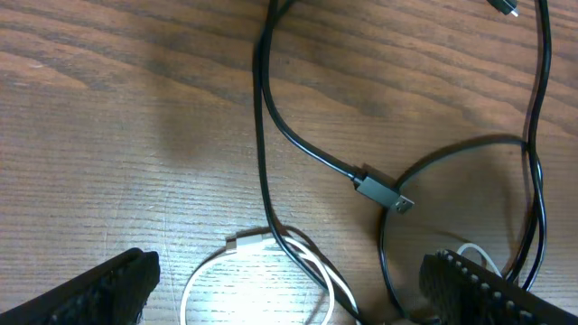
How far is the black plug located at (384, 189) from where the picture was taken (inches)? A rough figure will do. I'd say 8 in.
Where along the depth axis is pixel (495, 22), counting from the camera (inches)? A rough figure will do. I'd estimate 8 in.
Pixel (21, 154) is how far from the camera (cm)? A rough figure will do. Estimated at 16 cm.
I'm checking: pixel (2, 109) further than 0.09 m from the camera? Yes
